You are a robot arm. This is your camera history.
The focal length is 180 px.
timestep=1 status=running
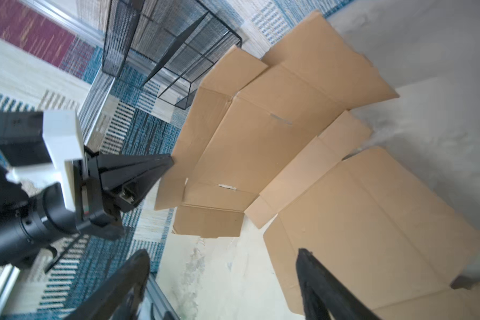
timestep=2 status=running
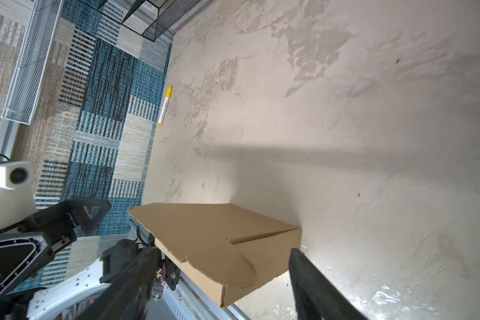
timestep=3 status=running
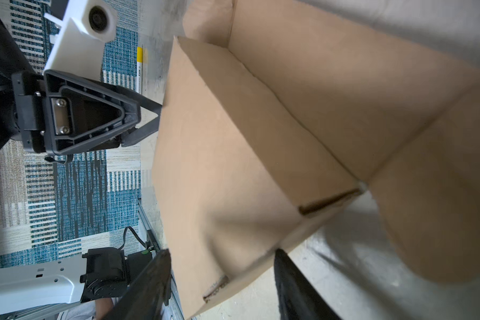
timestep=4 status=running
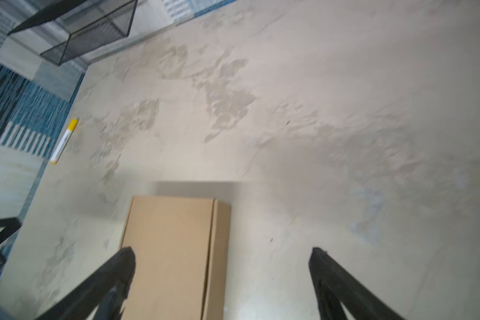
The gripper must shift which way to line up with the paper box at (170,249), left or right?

left

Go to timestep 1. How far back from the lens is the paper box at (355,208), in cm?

25.2

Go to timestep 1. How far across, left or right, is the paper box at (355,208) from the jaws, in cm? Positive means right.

19.1

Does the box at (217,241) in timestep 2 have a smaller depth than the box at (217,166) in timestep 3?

nope

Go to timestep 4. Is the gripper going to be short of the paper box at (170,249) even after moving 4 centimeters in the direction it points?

yep

